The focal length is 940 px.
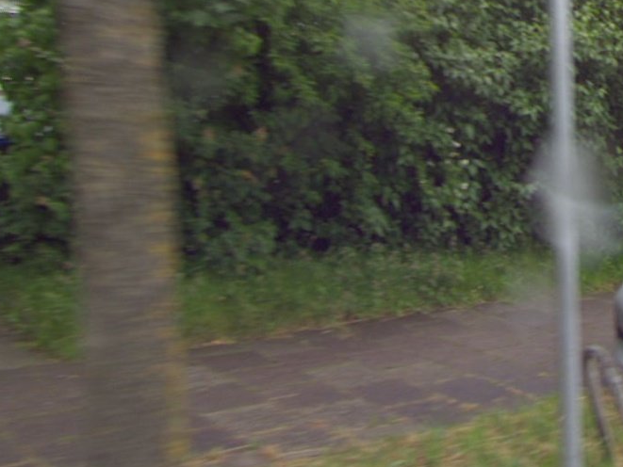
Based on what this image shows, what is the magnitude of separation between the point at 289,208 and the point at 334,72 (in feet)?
4.55

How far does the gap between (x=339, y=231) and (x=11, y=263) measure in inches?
100

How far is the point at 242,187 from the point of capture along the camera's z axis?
7.14 metres

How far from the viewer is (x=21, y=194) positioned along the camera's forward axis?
7.00 m

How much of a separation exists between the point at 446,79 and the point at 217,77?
7.32ft

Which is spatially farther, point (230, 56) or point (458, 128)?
point (458, 128)

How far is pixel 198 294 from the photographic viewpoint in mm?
6511

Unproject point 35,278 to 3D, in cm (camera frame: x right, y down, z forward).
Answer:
(-191, 28, 703)

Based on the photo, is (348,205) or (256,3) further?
(348,205)

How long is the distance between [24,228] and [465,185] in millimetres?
3654

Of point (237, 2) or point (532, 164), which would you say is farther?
point (532, 164)

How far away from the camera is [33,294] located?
21.5 ft

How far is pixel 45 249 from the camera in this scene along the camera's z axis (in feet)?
23.6

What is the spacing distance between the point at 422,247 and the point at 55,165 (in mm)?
3177

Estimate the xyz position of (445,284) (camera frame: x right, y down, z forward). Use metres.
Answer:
(1.09, 0.40, 7.55)

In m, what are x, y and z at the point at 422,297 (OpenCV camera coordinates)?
(0.88, 0.47, 7.29)

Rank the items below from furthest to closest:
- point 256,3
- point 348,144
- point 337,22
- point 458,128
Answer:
point 458,128 → point 348,144 → point 337,22 → point 256,3

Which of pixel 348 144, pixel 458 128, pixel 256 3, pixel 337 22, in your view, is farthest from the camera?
pixel 458 128

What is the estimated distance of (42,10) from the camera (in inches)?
273

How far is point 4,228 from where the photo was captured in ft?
23.4

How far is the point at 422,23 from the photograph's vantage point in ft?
22.8

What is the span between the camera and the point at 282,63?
664cm

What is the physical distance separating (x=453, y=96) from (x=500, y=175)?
0.83 meters
